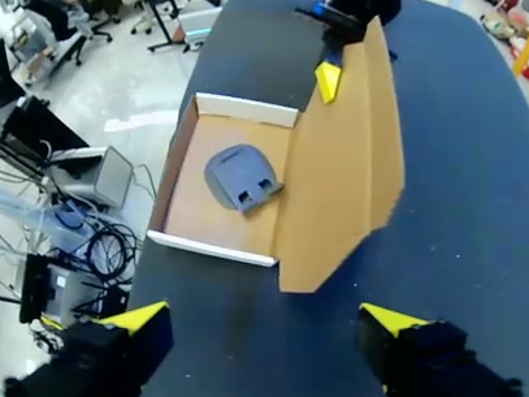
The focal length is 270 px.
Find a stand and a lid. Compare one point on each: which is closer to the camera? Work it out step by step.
Stand: pixel (242, 178), depth ~ 33.6 cm
Lid: pixel (346, 163), depth ~ 18.7 cm
Compare the depths: 18.7 < 33.6
Closer to the camera: lid
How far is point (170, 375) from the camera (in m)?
0.279
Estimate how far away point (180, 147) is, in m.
0.357
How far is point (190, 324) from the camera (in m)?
0.301
